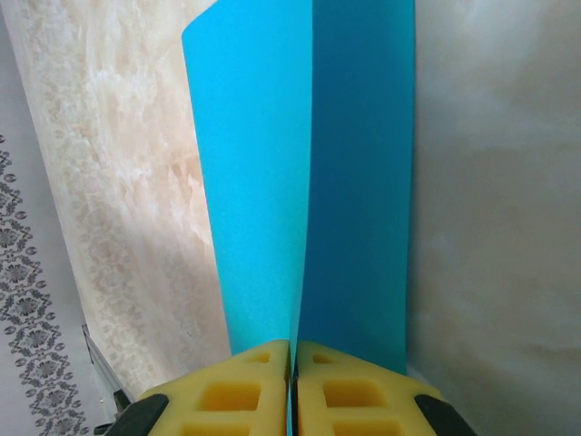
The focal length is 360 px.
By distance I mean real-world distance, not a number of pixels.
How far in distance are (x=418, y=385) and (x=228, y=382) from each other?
0.119 ft

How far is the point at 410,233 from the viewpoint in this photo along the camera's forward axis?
8.4cm

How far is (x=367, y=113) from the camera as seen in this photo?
0.08 m

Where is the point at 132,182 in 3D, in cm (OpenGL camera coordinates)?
(-10.2, 2.6, -22.9)

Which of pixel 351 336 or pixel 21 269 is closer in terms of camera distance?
pixel 351 336

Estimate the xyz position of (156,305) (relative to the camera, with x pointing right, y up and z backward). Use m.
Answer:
(-0.096, -0.060, -0.256)

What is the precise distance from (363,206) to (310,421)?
0.05m

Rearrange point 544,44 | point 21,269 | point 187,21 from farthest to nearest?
1. point 21,269
2. point 187,21
3. point 544,44

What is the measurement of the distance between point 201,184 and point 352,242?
0.09 metres

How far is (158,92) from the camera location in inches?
6.62

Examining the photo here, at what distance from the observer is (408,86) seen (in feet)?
0.24

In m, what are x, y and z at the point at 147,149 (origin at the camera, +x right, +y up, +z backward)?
(-0.079, 0.040, -0.197)

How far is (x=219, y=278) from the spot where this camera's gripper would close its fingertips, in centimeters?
8.1

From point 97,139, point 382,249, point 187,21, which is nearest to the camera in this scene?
point 382,249

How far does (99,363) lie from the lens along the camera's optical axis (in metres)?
0.59

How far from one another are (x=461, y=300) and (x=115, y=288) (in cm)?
34.4

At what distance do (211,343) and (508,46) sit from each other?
18.4cm

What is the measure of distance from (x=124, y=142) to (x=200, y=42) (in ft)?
0.41

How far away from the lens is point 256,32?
0.319 feet

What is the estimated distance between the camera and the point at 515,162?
0.06m

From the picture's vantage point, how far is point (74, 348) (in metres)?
0.63

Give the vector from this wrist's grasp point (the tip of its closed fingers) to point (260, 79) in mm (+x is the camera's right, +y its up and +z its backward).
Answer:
(-9, 76, -8)

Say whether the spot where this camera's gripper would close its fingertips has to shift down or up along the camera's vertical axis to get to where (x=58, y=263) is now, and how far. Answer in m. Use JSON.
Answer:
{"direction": "down", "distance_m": 0.035}

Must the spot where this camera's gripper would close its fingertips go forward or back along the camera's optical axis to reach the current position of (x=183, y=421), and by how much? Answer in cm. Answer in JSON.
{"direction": "back", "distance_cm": 3.7}

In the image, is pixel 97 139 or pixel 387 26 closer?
pixel 387 26

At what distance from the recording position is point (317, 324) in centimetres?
9.2

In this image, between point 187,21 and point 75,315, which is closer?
point 187,21
